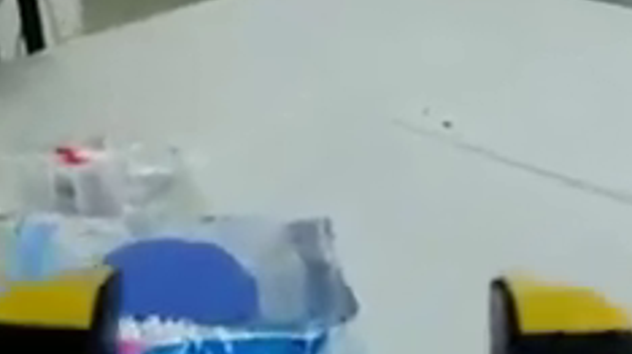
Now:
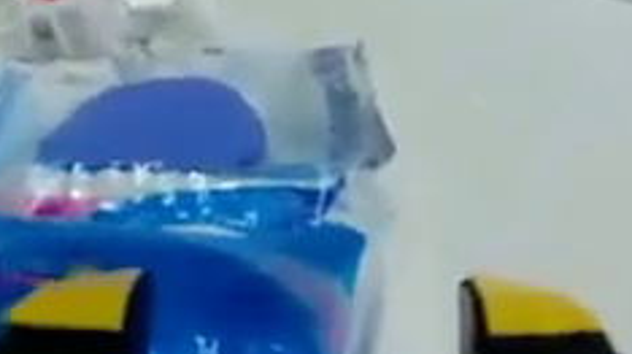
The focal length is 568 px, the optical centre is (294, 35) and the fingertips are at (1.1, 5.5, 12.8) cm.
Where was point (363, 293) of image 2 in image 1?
out of view
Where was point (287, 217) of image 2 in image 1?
out of view
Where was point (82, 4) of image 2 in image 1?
[100, 170]
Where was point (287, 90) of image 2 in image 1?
[271, 256]
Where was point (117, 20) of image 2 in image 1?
[128, 185]
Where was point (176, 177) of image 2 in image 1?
[201, 328]
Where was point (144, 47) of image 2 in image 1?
[148, 207]
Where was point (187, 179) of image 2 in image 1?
[213, 332]
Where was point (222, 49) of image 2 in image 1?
[215, 217]
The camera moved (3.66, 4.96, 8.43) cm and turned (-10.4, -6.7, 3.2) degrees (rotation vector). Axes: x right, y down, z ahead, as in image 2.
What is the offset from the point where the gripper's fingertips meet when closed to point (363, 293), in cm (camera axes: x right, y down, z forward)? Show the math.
In image 1: out of view, so can't triangulate
Depth by eye: about 13.5 cm
Right of the camera: about 1.8 cm
Down from the camera: about 6.7 cm
Offset = (right, down, depth) - fingertips = (1.8, 6.7, 13.5) - (1.1, 5.5, 12.8) = (0.7, 1.2, 0.7) cm
Would the fingertips close on that exact spot? maybe
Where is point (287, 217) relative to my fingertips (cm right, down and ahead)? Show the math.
In image 1: out of view, so can't triangulate
Depth by eye: about 17.4 cm
Right of the camera: about -0.2 cm
Down from the camera: about 5.8 cm
Offset = (right, down, depth) - fingertips = (-0.2, 5.8, 17.4) - (1.1, 5.5, 12.8) = (-1.3, 0.3, 4.6) cm
Would the fingertips close on that exact spot? no
